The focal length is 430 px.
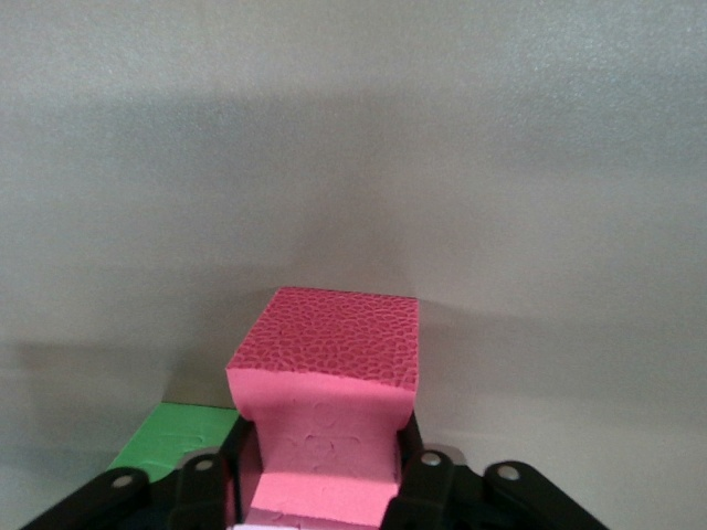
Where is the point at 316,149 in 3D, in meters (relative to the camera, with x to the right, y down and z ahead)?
(-0.015, -0.044, 0.161)

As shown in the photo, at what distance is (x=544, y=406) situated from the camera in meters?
0.190

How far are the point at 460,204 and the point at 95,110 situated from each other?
0.147m

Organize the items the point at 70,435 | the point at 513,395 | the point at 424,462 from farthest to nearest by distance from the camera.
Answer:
the point at 70,435 → the point at 513,395 → the point at 424,462

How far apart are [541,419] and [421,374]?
5.8cm

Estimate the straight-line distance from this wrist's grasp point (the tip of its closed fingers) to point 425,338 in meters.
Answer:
0.054

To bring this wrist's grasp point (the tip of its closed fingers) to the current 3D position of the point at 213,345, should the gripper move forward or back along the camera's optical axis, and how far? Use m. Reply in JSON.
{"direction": "forward", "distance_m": 0.037}

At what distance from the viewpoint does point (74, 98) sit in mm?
166

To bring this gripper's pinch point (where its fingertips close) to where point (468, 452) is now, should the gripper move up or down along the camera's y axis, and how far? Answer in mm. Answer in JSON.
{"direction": "down", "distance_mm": 29}

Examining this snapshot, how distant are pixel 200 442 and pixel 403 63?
0.180 m

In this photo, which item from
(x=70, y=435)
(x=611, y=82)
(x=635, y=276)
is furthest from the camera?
(x=70, y=435)

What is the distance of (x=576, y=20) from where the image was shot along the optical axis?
0.445 feet

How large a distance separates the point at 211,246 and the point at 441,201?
9.7cm

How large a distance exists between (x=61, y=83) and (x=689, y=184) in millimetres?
236

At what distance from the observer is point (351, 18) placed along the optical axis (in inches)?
5.67

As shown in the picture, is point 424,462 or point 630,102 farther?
point 630,102

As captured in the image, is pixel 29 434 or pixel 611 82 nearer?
pixel 611 82

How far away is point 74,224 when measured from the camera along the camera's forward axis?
0.187m

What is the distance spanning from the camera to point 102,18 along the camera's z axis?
0.154 meters

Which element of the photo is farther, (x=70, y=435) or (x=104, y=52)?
(x=70, y=435)

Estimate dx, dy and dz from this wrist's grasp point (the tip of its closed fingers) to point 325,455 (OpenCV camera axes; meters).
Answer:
(0.001, 0.001, -0.026)

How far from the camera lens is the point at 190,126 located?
0.164 metres

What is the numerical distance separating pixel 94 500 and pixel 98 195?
127mm

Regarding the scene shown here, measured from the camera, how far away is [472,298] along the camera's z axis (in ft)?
0.575

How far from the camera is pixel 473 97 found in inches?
5.83

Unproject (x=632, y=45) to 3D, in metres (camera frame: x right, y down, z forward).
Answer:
(0.089, -0.071, 0.136)

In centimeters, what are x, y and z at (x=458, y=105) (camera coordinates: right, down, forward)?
(3.6, -5.7, 14.9)
